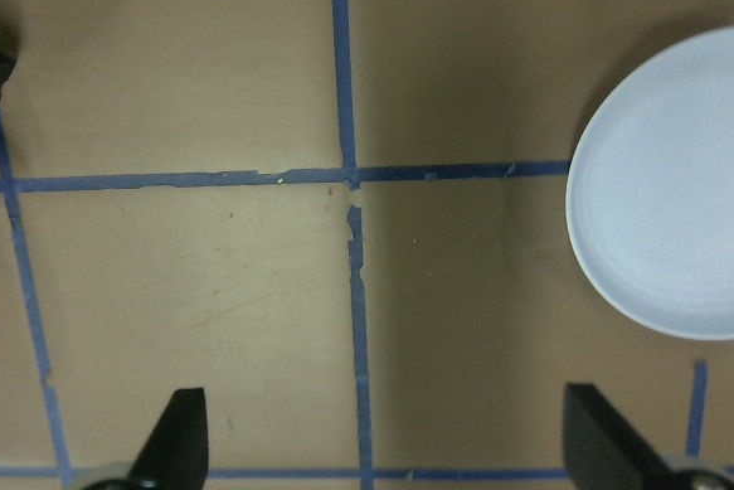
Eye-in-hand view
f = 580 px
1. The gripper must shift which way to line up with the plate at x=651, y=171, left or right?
From what I can see, right.
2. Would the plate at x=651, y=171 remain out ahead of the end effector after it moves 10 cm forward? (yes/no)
yes
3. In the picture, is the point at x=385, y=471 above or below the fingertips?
The point at x=385, y=471 appears below the fingertips in the picture.
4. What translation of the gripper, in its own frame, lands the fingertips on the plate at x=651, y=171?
It's 20.8 cm right, 4.4 cm up and 25.0 cm forward in the gripper's frame.
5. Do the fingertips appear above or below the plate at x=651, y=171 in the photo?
In the photo, the fingertips are below the plate at x=651, y=171.
